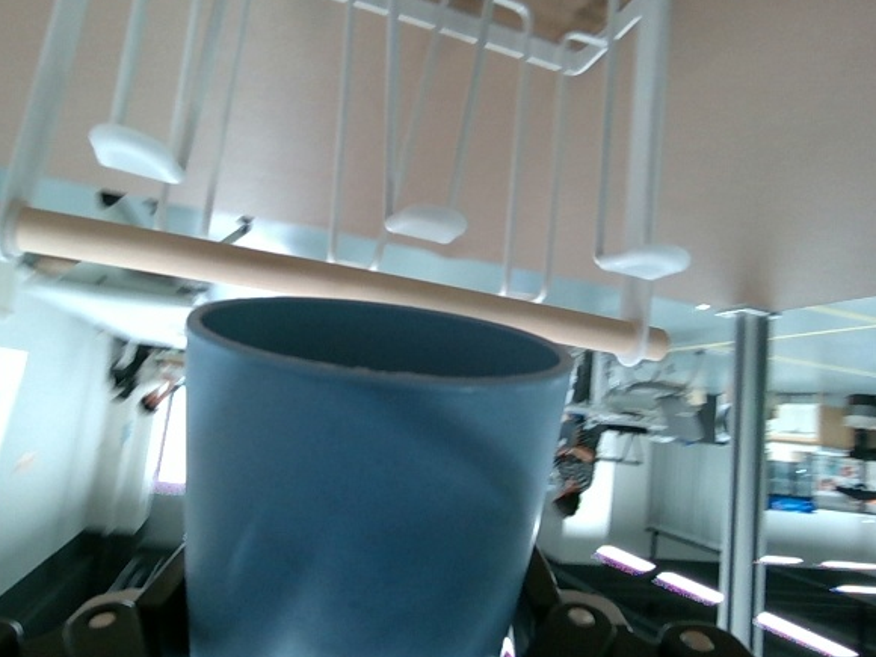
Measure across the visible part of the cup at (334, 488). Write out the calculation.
True span ≈ 6.3 cm
Endpoints: (186, 488), (545, 488)
Apparent span = 545 - 186 = 359 px
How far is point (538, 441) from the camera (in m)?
0.096
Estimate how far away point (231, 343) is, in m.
0.088
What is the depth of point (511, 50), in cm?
31.0
